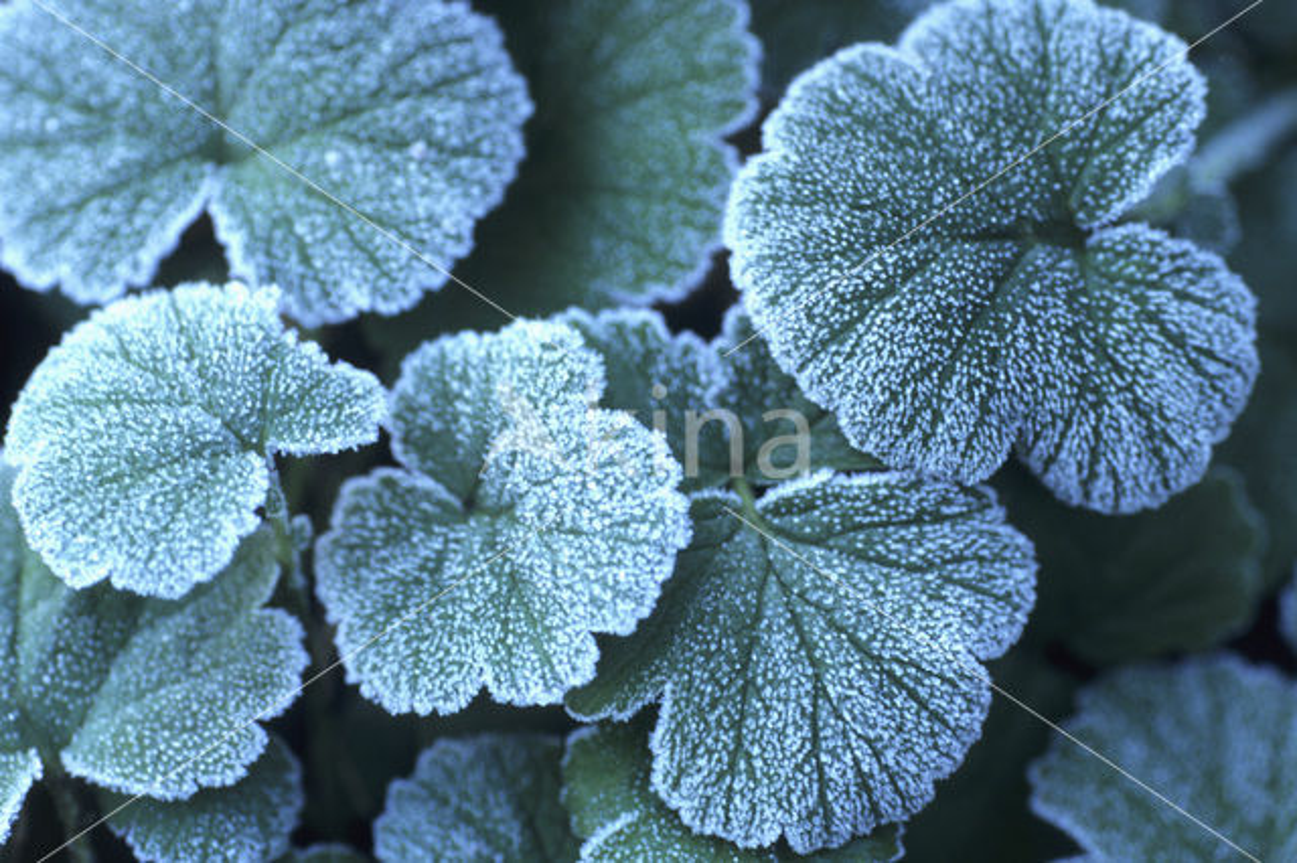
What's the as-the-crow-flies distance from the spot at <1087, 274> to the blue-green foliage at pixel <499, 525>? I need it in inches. Approximately 2.7 in.
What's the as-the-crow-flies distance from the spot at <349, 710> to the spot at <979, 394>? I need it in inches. Approximately 3.6 in.
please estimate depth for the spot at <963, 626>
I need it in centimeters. Close to 18.6 cm.
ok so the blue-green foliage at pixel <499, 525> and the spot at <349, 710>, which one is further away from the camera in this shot the spot at <349, 710>
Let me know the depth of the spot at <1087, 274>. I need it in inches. Maybe 7.6 in.
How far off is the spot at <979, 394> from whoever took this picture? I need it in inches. That's 7.3 in.
